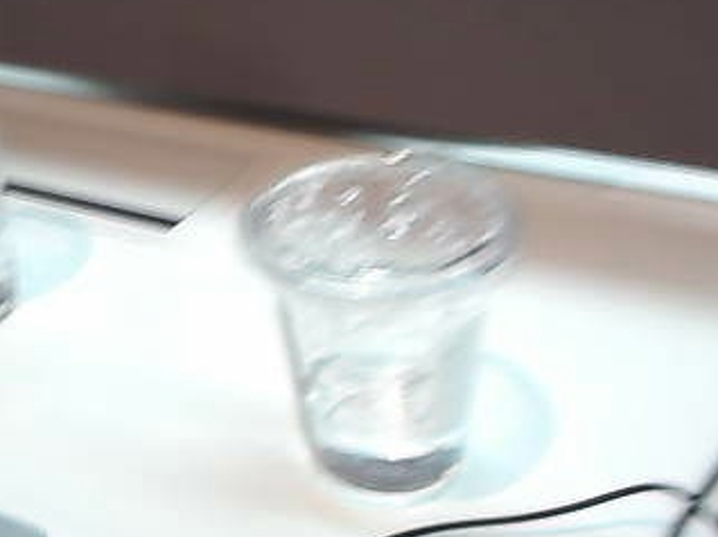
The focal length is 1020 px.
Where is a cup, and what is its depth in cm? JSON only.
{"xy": [378, 247], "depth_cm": 33.3}
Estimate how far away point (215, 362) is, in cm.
45.9
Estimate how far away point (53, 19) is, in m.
0.703
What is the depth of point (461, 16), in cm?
55.3
